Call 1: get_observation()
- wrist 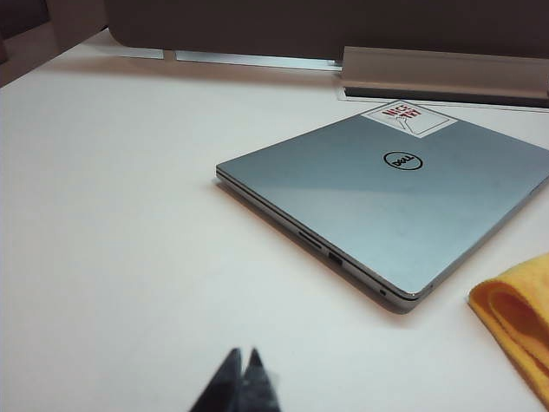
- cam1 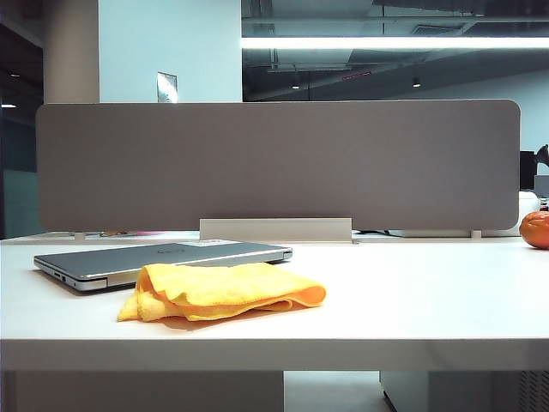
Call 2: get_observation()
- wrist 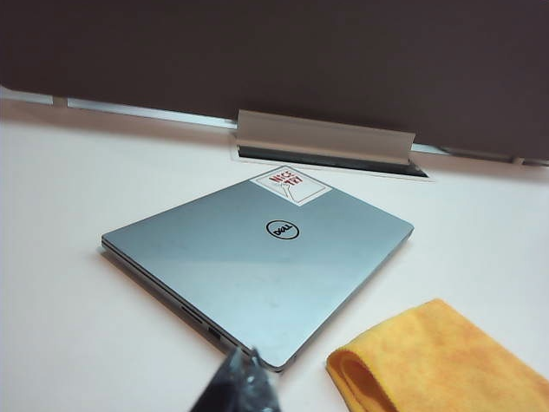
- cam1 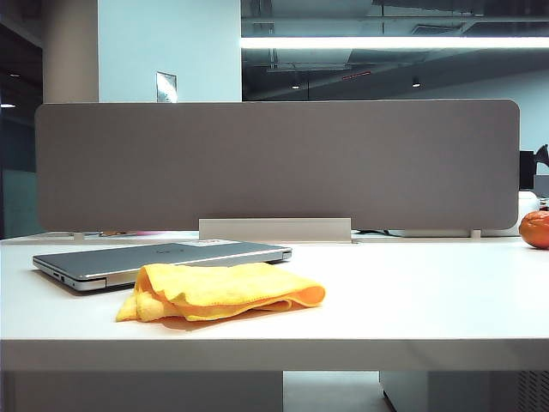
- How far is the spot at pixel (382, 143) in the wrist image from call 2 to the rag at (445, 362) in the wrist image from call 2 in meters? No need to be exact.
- 0.54 meters
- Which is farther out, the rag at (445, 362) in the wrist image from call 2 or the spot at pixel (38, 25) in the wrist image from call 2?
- the spot at pixel (38, 25) in the wrist image from call 2
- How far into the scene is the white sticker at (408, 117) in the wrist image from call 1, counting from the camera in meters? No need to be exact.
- 0.51 meters
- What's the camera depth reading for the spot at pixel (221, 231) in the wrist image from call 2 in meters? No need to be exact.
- 0.44 meters
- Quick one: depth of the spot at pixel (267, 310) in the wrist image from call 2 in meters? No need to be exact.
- 0.35 meters
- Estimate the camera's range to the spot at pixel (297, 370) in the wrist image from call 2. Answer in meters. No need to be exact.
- 0.33 meters
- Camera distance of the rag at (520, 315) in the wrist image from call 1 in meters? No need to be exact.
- 0.26 meters
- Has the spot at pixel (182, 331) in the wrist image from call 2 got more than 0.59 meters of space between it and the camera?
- no
